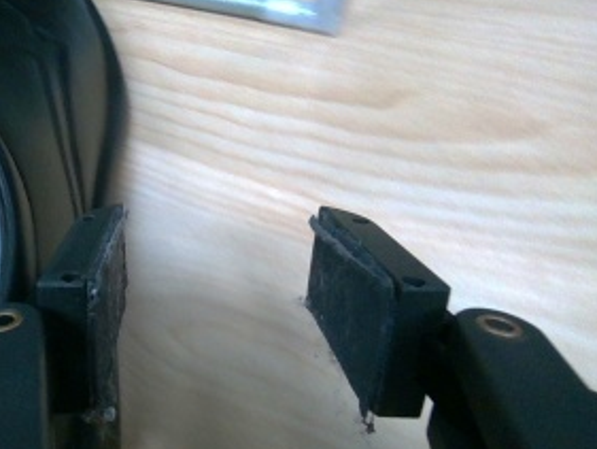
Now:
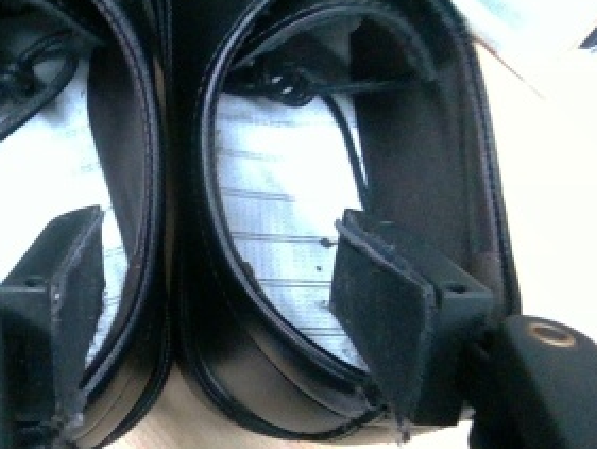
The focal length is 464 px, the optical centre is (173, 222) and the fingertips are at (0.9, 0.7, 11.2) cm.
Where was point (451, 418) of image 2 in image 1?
[93, 390]
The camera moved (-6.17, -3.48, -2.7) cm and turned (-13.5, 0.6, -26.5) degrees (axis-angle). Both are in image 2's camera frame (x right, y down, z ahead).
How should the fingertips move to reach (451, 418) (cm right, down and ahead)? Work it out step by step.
Same point in image 1: (93, 390)
Lens distortion: small
With the camera's turn undone = (93, 390) rotated by (13.5, -0.6, 26.5) degrees = (52, 227)
Parallax in x = 52 − 451 = -399 px
Pixels from centre = 52 − 173 = -121 px
Depth = (focal length × move right − pixels from centre × move ahead) / parallax = (464 × (-6.17) − (-121) × (-2.7)) / (-399) = (-2862.88 − 326.7) / (-399) = -3189.58 / (-399) = 8.0 cm
Right of the camera = (x − centre x) × depth / focal length = (451 − 173) × 8.0 / 464 = 4.8 cm
Down from the camera = (y − centre y) × depth / focal length = (418 − 222) × 8.0 / 464 = 3.4 cm
From the fingertips = (right, down, depth) − fingertips = (4.8, 3.4, 8.0) − (0.9, 0.7, 11.2) = (3.9, 2.7, -3.2) cm
Between the fingers? maybe
